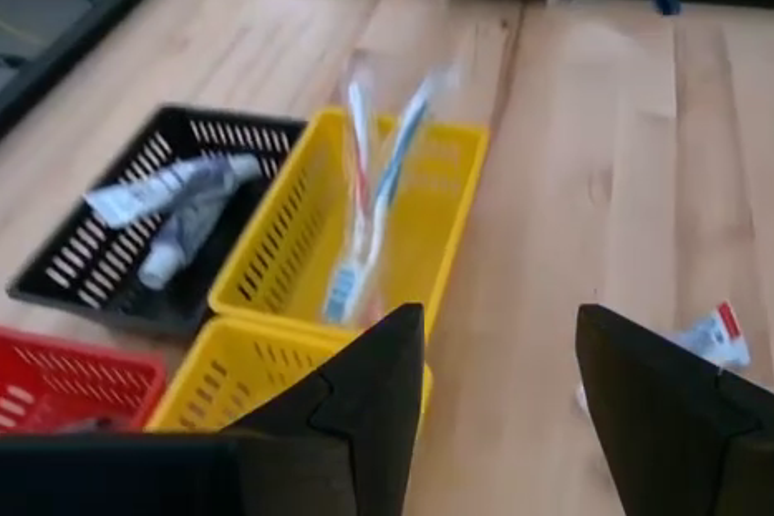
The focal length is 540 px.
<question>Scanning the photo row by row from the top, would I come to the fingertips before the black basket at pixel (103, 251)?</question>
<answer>No.</answer>
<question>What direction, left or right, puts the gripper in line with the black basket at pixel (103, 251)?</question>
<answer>Confirmed: left.</answer>
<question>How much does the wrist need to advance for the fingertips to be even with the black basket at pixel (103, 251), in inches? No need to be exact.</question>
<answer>Roughly 8 in ahead of the tips.</answer>
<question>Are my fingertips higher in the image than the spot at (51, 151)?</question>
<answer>No.</answer>
